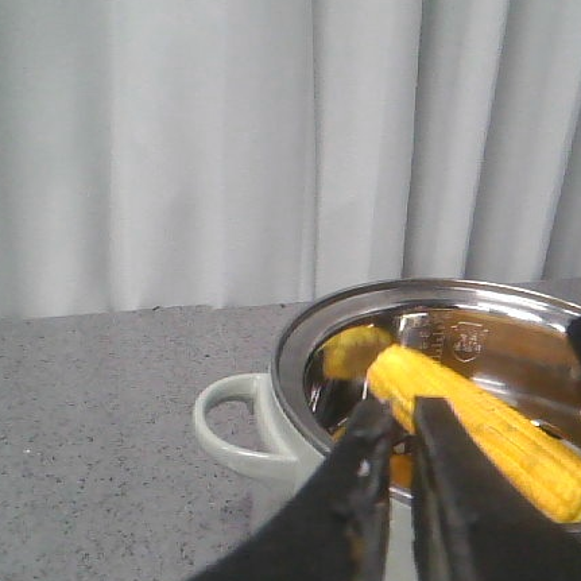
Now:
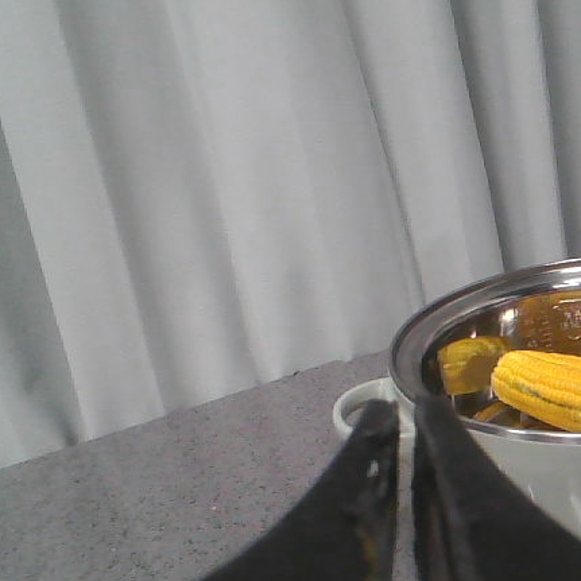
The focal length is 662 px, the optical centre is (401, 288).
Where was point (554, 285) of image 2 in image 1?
[461, 303]
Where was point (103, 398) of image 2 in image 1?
out of view
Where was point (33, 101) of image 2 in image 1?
out of view
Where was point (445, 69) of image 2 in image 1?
[402, 31]
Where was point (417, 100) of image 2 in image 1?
[363, 55]
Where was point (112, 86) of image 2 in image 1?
out of view
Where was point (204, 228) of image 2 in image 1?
[87, 123]
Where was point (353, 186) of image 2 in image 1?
[272, 127]
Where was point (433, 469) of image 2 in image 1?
on the gripper
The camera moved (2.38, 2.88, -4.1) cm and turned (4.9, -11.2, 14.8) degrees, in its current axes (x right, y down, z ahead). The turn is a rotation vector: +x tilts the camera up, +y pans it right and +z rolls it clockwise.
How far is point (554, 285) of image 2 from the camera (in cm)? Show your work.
In image 1: (461, 303)
Lens distortion: small
Corrected for the turn = (461, 303) rotated by (-4.9, 11.2, -14.8) degrees = (604, 327)
Parallax in x = 604 - 554 = 50 px
Pixels from centre = 604 - 401 = 203 px
Depth = (focal length · move right - pixels from centre · move ahead) / parallax = (662 · 2.38 - 203 · (-4.1)) / 50 = (1575.56 - (-832.3)) / 50 = 2407.86 / 50 = 48.2 cm
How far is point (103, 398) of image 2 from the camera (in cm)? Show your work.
In image 1: out of view, so can't triangulate
Estimated depth ≈ 66.0 cm
